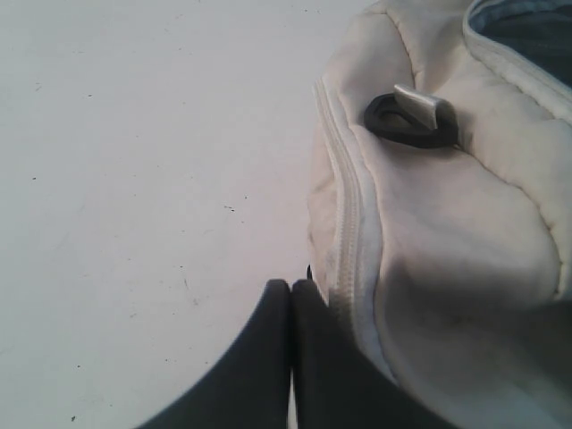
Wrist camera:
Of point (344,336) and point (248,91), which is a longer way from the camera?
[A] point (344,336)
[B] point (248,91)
[B]
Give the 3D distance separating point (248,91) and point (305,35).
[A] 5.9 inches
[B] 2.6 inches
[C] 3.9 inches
[A]
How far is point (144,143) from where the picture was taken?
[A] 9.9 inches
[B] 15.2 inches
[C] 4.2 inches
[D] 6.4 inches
[B]
